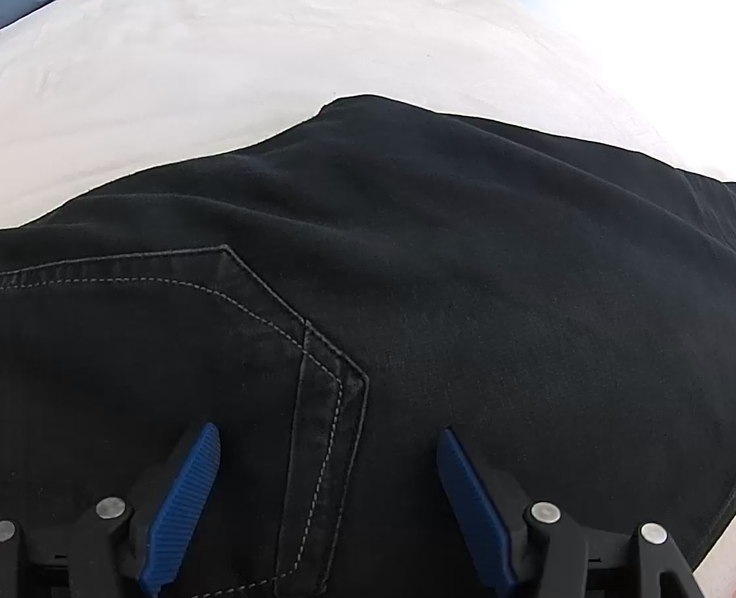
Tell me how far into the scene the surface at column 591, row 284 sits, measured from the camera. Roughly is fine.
7 inches
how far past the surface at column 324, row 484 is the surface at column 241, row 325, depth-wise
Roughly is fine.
1 inch
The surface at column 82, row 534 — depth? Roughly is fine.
2 inches
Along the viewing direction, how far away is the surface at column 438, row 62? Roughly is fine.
13 inches
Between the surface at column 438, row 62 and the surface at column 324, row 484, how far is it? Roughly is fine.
15 inches
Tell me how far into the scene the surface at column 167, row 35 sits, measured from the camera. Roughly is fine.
13 inches
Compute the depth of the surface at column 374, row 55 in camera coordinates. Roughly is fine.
13 inches
